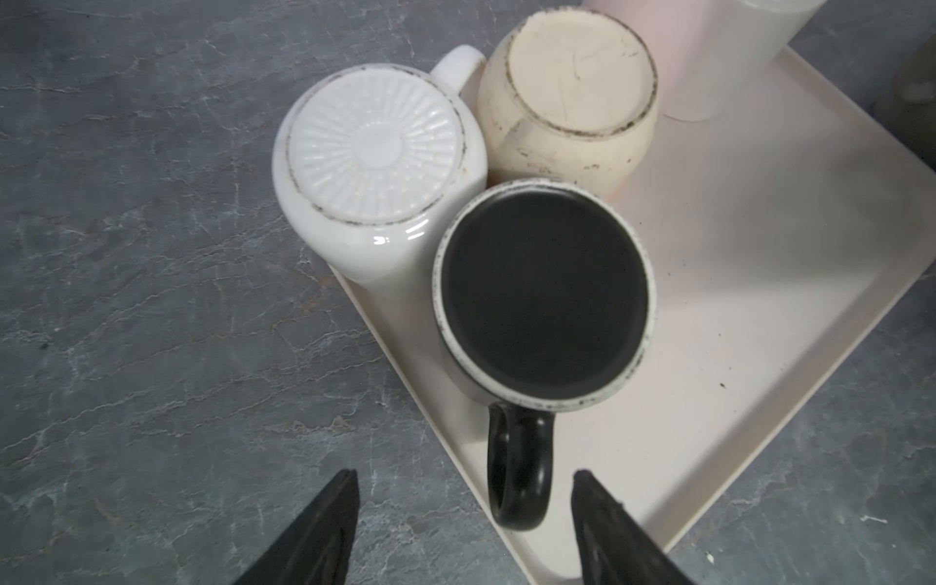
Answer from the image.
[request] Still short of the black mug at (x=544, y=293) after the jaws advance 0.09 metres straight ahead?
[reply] No
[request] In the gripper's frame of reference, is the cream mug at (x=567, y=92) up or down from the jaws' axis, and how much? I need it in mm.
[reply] Shift 98 millimetres up.
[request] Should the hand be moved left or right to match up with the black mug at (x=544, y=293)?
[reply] Going by the photo, right.
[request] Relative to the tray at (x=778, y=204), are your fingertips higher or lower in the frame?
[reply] In the frame, the fingertips appear lower than the tray at (x=778, y=204).
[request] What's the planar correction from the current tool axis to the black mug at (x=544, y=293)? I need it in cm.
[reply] It's 2.9 centimetres right and 3.7 centimetres up.
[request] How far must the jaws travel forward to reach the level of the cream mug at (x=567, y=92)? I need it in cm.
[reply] That'd be 10.0 centimetres.
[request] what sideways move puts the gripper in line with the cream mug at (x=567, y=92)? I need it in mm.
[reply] Approximately 46 millimetres right.
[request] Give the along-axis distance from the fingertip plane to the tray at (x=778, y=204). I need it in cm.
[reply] The tray at (x=778, y=204) is 17.7 centimetres ahead.
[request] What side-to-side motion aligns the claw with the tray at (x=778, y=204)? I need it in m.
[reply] Close to 0.231 metres right.
